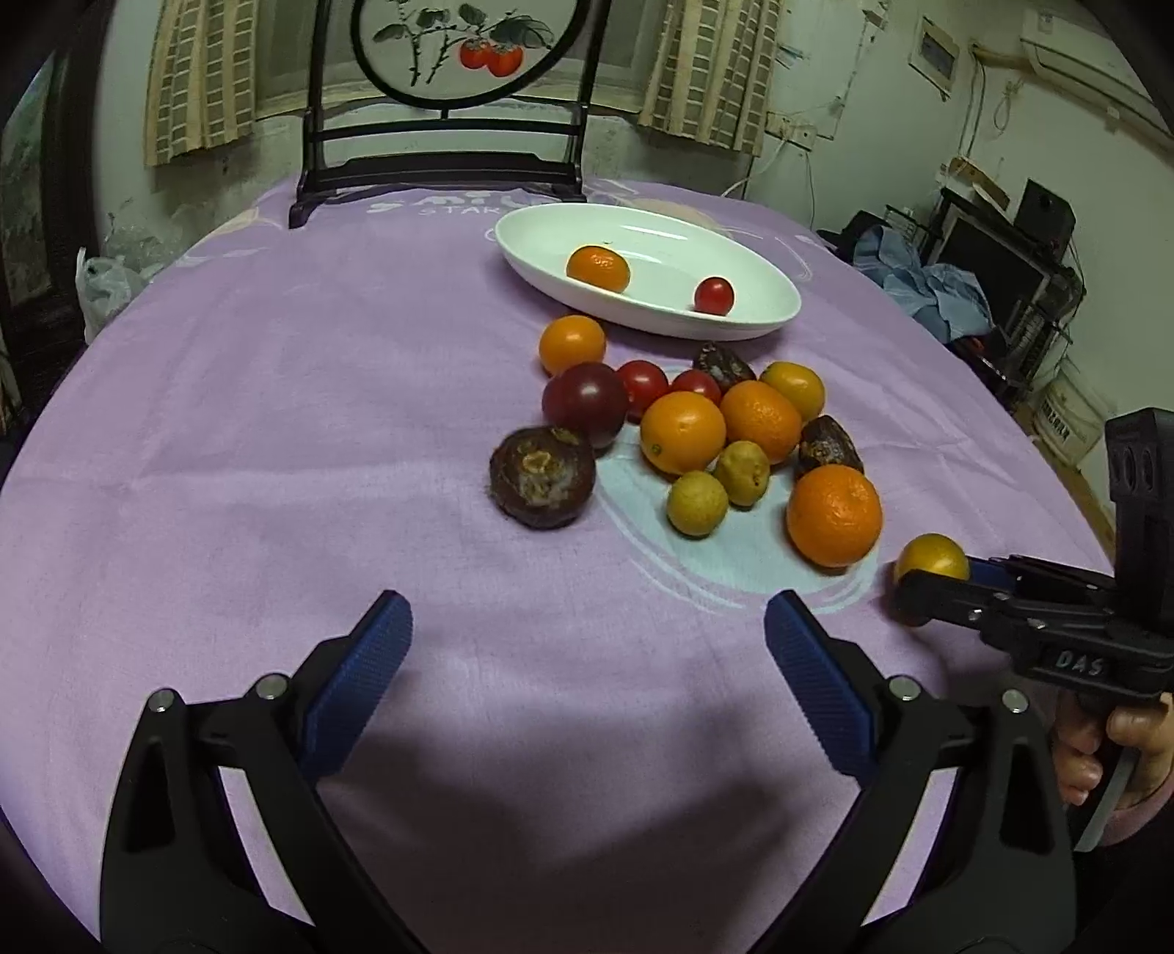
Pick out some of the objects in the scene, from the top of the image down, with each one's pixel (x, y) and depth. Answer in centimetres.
- white oval plate: [667, 257], 40.5 cm
- orange fruit: [599, 266], 27.7 cm
- red cherry tomato: [714, 295], 29.9 cm
- orange fruit: [569, 340], 22.7 cm
- dark brown wrinkled fruit: [722, 364], 24.4 cm
- red cherry tomato: [644, 382], 21.9 cm
- red cherry tomato: [700, 382], 22.4 cm
- orange fruit: [799, 384], 23.4 cm
- orange fruit: [753, 411], 20.3 cm
- orange fruit: [682, 433], 18.9 cm
- dark brown wrinkled fruit: [823, 441], 20.1 cm
- dark brown wrinkled fruit: [542, 478], 16.7 cm
- orange fruit: [833, 516], 16.4 cm

